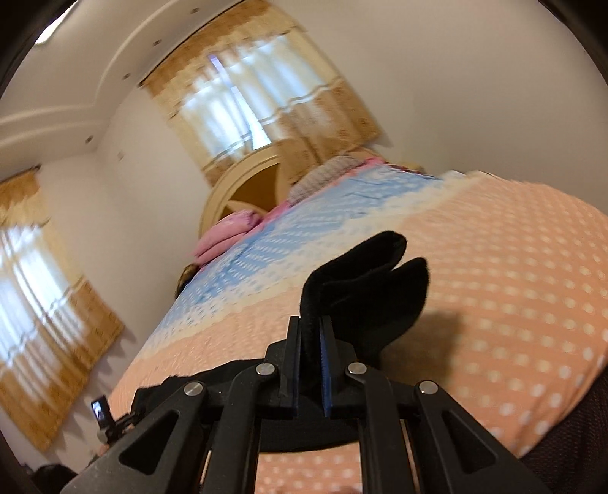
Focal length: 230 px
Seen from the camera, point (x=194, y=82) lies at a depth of 1.52 meters.
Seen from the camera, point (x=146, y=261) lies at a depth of 2.14 meters.
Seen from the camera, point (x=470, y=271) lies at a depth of 0.21 meters.
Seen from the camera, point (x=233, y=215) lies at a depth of 1.83 meters.
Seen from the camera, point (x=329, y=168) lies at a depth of 1.64 meters.
